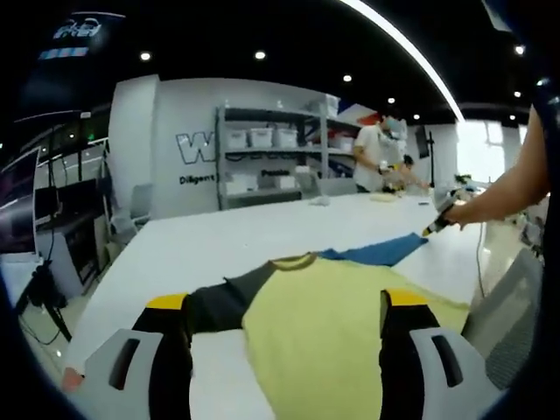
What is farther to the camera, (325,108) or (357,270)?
(325,108)

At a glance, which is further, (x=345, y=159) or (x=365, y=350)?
(x=345, y=159)

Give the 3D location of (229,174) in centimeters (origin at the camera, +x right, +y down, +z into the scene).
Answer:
(-72.3, -46.4, 238.2)

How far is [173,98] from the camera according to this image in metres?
2.050

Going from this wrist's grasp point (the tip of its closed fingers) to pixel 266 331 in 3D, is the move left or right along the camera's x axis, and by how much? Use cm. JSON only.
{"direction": "left", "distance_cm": 2.4}

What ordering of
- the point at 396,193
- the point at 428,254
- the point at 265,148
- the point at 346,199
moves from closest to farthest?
the point at 428,254 < the point at 346,199 < the point at 396,193 < the point at 265,148

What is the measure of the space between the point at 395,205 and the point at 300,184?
141.6 cm

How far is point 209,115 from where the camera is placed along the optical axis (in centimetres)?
237.0

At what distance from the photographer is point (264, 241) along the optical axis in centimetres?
62.2

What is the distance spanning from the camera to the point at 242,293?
13.30 inches

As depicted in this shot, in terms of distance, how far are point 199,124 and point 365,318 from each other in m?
2.872

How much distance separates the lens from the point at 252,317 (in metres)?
0.268

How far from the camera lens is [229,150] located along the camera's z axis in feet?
6.663

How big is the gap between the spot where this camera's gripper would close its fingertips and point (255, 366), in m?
0.165

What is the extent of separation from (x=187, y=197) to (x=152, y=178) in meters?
0.603

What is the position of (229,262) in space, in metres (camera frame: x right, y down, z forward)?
(-0.147, 0.143, 0.477)

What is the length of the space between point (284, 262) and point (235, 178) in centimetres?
206.4

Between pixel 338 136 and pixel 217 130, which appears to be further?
pixel 338 136

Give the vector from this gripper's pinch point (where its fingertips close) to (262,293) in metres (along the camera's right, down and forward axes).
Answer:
(-0.039, 0.116, 0.215)

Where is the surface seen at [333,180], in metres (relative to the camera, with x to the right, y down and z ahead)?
(0.437, -0.251, 1.579)

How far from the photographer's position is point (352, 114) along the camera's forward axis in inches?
145.76

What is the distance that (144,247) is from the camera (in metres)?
0.541

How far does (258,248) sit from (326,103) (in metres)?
2.907

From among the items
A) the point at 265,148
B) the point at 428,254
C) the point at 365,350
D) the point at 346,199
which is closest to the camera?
the point at 365,350

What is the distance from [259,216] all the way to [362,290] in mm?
686

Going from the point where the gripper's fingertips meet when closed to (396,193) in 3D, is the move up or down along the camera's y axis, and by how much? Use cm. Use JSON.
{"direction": "up", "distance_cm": 19.5}

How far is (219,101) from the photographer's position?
94.18 inches
